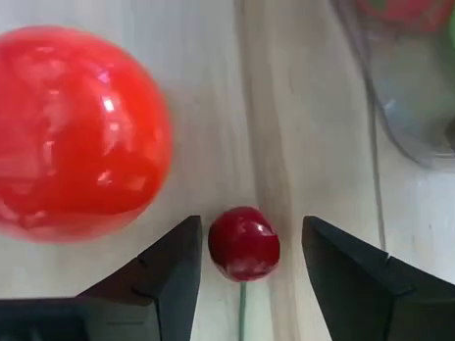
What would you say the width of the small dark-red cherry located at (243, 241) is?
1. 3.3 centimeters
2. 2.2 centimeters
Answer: 2
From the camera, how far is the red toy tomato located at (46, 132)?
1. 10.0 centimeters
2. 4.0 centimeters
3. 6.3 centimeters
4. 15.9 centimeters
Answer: 3
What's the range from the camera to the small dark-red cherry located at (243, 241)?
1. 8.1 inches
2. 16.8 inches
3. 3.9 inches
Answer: 3
